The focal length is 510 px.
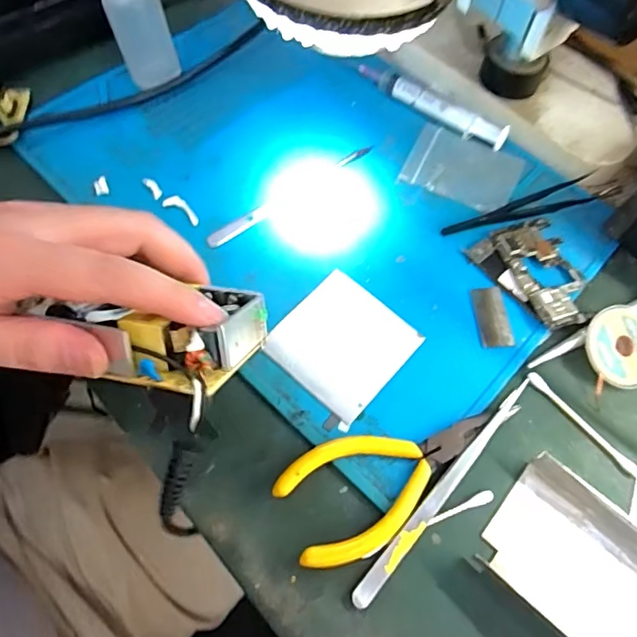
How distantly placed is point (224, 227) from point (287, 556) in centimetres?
18.8

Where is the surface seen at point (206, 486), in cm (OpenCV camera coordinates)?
(-5.4, 8.2, 25.5)

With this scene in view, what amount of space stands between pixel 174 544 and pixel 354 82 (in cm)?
39.4

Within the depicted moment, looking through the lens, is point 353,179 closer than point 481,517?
No

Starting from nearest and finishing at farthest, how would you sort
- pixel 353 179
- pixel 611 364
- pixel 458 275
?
pixel 611 364, pixel 458 275, pixel 353 179

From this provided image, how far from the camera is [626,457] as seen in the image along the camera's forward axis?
10.37 inches

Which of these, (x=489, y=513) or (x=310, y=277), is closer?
(x=489, y=513)

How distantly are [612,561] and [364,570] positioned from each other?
0.384 feet

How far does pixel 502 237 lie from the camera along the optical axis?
0.314 metres

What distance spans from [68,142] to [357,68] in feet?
0.690

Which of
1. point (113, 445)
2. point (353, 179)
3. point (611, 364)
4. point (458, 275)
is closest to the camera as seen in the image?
point (611, 364)

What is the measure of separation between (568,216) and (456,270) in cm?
9.0

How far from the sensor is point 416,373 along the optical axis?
0.281 meters

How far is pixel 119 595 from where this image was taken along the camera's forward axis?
41.2 centimetres

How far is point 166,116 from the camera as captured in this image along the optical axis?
0.359 metres

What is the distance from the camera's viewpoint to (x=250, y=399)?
0.272m

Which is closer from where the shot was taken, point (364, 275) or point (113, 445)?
point (364, 275)

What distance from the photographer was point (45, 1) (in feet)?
1.323

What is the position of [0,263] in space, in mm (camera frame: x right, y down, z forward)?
(-120, -21, 201)

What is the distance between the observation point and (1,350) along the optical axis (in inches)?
8.21

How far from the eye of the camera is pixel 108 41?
39.5 centimetres

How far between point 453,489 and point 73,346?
18.2cm

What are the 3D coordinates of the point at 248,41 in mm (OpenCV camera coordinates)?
(-53, -212, 388)
